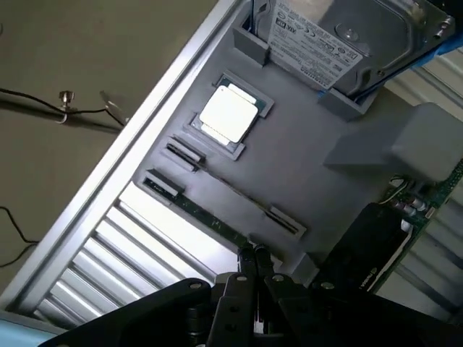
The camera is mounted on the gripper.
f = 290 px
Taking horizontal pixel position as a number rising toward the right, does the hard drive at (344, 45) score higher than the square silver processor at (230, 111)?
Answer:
Yes.
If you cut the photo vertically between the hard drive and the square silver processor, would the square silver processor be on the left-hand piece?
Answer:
Yes.
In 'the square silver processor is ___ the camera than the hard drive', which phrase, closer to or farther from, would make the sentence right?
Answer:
Farther from.
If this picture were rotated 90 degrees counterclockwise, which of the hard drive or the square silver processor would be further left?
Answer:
The hard drive.
